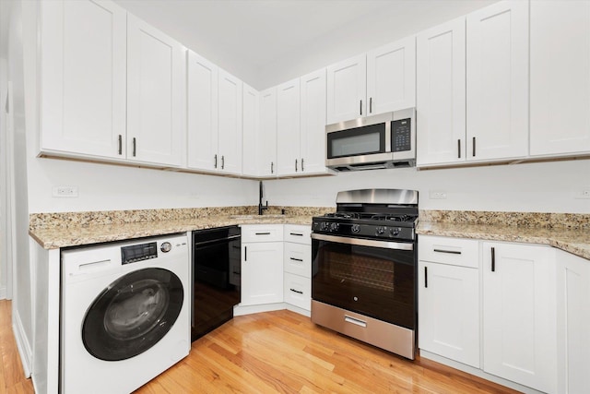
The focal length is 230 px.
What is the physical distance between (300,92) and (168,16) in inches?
63.6

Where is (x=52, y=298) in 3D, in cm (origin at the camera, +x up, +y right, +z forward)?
(-49, -117, 111)

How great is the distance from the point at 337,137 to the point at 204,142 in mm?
1333

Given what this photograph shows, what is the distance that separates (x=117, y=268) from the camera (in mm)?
1308

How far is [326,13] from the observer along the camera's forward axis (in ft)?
8.39

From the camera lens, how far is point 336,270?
1.98 metres

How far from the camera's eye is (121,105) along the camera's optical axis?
168 centimetres

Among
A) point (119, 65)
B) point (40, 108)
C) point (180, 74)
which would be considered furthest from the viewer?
point (180, 74)

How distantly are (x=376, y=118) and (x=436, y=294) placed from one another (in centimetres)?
151

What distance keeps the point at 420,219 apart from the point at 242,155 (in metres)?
2.01

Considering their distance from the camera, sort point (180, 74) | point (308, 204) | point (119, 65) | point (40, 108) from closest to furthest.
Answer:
1. point (40, 108)
2. point (119, 65)
3. point (180, 74)
4. point (308, 204)

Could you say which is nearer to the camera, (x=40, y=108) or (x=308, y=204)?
(x=40, y=108)

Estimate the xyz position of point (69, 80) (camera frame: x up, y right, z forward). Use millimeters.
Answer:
(728, -1413, 1445)

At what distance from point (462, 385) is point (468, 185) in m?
1.49

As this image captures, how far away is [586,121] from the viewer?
141 centimetres

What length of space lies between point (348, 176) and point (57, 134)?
2411 millimetres

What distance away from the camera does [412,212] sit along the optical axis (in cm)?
224

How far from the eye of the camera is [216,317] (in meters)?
2.05

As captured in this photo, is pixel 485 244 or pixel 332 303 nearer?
pixel 485 244

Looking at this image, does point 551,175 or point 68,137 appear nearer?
point 68,137

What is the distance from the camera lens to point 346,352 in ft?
5.85

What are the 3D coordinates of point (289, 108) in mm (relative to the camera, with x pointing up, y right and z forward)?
(1036, -70, 2699)

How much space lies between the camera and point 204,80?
2260 mm
